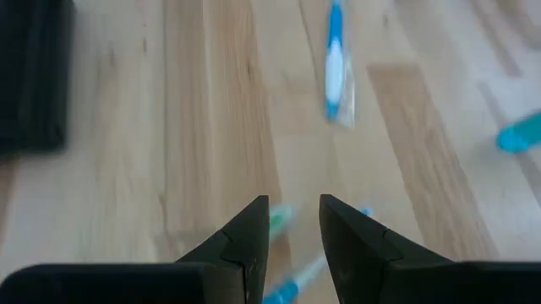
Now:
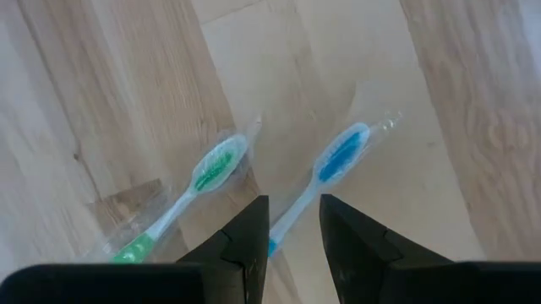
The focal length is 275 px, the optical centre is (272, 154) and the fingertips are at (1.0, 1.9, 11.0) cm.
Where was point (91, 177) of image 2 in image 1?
[165, 215]
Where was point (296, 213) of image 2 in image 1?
[315, 268]
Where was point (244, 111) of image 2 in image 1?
[291, 194]
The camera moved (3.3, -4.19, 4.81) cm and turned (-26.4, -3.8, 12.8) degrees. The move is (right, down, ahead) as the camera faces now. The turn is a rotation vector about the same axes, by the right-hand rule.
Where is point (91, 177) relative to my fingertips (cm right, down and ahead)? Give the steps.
Same point in image 1: (165, 215)
Lens distortion: small
Corrected for the turn = (165, 215) rotated by (26.4, 3.8, -12.8) degrees = (188, 107)
Parallax in x = 188 − 91 = 97 px
Pixels from centre = 188 − 272 = -84 px
Depth = (focal length × move right − pixels from centre × move ahead) ÷ parallax = (275 × 3.3 − (-84) × 4.81) ÷ 97 = (907.5 − (-404.04)) ÷ 97 = 1311.54 ÷ 97 = 13.5 cm
Right of the camera = (x − centre x) × depth ÷ focal length = (91 − 272) × 13.5 ÷ 275 = -8.9 cm
Down from the camera = (y − centre y) × depth ÷ focal length = (177 − 154) × 13.5 ÷ 275 = 1.1 cm
Offset = (right, down, depth) − fingertips = (-8.9, 1.1, 13.5) − (1.0, 1.9, 11.0) = (-9.9, -0.8, 2.5) cm
Is that point where the fingertips would close? no
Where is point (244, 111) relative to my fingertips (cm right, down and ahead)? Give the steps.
Same point in image 1: (291, 194)
Lens distortion: small
Corrected for the turn = (291, 194) rotated by (26.4, 3.8, -12.8) degrees = (305, 57)
Parallax in x = 305 − 244 = 61 px
Pixels from centre = 305 − 272 = 33 px
Depth = (focal length × move right − pixels from centre × move ahead) ÷ parallax = (275 × 3.3 − 33 × 4.81) ÷ 61 = (907.5 − 158.73) ÷ 61 = 748.77 ÷ 61 = 12.3 cm
Right of the camera = (x − centre x) × depth ÷ focal length = (244 − 272) × 12.3 ÷ 275 = -1.3 cm
Down from the camera = (y − centre y) × depth ÷ focal length = (111 − 154) × 12.3 ÷ 275 = -1.9 cm
Offset = (right, down, depth) − fingertips = (-1.3, -1.9, 12.3) − (1.0, 1.9, 11.0) = (-2.3, -3.8, 1.3) cm
Is that point where the fingertips would close? no
